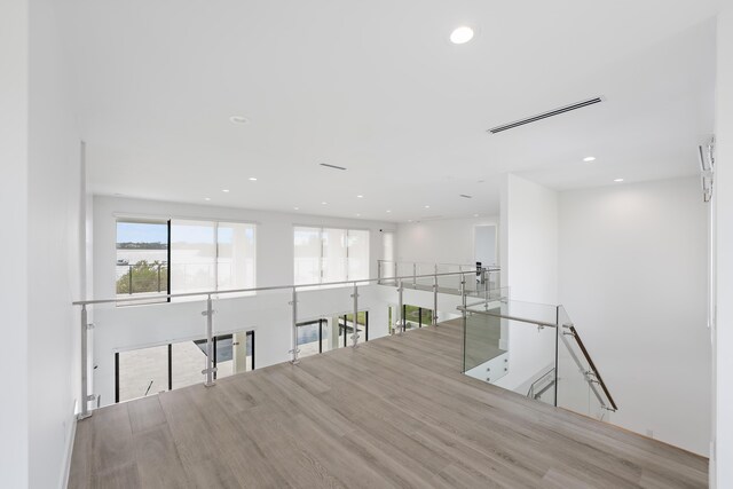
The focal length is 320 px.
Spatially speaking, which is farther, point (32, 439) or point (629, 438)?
point (629, 438)

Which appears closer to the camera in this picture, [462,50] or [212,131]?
[462,50]

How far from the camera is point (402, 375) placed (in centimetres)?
379

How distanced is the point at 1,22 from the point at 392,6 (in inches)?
61.9

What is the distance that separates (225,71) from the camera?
2229 millimetres

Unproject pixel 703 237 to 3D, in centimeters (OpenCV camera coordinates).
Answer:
(545, -11, 511)

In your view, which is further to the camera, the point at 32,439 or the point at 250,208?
the point at 250,208

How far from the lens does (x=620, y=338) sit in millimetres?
5852

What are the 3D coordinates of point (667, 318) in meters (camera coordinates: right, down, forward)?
(5.12, 1.27, 5.38)

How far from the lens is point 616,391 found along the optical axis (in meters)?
5.86

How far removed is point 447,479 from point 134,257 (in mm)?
8585

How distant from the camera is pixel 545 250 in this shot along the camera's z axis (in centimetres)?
612

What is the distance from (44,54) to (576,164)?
539 centimetres

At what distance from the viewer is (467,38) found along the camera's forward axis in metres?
1.86

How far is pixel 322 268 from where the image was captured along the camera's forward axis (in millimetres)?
11336

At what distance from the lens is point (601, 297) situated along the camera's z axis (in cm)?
607

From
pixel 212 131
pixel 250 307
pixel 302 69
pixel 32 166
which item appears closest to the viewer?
pixel 32 166

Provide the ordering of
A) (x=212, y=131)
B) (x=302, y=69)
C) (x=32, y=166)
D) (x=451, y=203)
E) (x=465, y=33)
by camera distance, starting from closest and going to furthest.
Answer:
1. (x=32, y=166)
2. (x=465, y=33)
3. (x=302, y=69)
4. (x=212, y=131)
5. (x=451, y=203)

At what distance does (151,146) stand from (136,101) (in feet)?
4.18

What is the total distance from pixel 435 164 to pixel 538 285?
3.14m

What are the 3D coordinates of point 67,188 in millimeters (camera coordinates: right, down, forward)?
(-2246, -421, 2371)

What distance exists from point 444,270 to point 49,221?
10.5m

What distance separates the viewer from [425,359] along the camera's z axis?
14.2 feet
